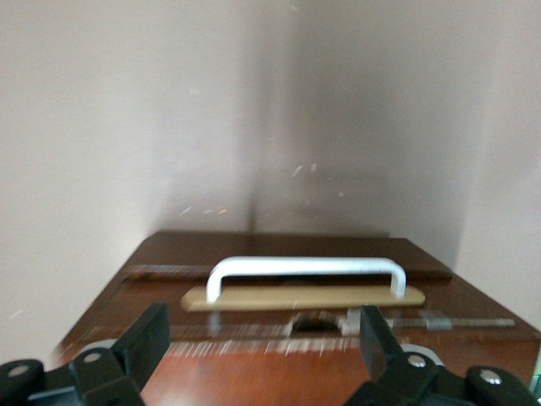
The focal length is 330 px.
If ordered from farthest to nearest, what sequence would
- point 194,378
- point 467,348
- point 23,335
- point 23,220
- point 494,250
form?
point 494,250 > point 23,335 > point 23,220 > point 467,348 > point 194,378

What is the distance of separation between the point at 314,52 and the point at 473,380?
1.183 ft

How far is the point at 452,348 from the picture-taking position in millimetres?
237

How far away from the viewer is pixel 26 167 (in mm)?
368

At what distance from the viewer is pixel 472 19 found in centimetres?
38.4

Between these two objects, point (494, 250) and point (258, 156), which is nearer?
point (258, 156)

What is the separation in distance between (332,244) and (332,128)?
0.140 m

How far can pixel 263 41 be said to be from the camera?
0.365m

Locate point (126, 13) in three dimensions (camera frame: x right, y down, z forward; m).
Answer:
(-0.155, -0.204, 0.343)

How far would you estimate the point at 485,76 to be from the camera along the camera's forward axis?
1.319 feet

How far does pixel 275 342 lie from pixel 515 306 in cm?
45.5

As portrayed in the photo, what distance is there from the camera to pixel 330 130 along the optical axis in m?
0.397

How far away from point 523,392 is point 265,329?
0.528 feet

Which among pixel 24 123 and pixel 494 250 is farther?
pixel 494 250

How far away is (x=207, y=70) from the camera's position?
36.5cm

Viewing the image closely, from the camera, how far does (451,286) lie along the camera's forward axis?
11.73 inches

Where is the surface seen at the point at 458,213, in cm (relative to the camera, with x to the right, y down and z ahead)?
(25.2, 0.9, 44.2)

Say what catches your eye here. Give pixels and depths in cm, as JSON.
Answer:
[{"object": "drawer", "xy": [297, 317], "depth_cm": 24.3}]
